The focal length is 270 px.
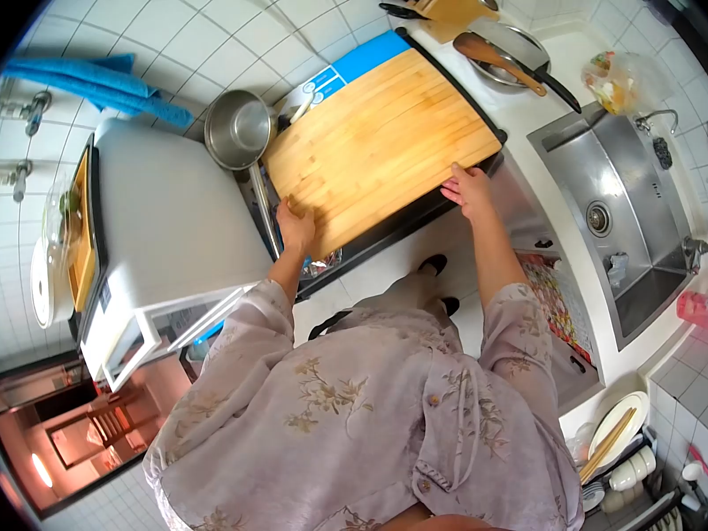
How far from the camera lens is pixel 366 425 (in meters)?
0.179

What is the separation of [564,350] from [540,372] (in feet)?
2.390

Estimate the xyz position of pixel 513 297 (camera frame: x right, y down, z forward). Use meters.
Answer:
(0.206, 0.040, 0.309)

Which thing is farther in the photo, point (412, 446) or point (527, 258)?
point (527, 258)

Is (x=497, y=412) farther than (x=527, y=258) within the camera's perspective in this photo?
No

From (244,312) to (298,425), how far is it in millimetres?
252

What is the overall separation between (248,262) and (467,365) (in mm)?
494

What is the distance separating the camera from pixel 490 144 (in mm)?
431

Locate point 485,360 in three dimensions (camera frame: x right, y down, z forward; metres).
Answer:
(0.176, 0.126, 0.319)

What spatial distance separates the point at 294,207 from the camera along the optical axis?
0.576 meters

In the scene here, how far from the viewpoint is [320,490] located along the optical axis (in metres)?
0.131

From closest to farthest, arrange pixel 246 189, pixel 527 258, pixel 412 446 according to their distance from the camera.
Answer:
pixel 412 446 < pixel 246 189 < pixel 527 258

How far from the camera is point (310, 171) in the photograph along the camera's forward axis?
55.8 centimetres

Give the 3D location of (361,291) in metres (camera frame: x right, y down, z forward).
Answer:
(0.039, 0.133, 1.410)

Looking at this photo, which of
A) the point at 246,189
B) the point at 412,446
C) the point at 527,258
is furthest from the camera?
the point at 527,258

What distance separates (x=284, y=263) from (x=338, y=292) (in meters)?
1.048

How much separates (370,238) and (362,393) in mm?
743

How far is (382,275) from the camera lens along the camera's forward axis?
1.332 meters

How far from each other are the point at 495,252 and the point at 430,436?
266 millimetres

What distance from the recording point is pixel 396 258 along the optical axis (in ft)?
4.178

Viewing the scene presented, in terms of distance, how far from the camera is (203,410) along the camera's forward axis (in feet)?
0.587

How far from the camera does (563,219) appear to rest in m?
0.444
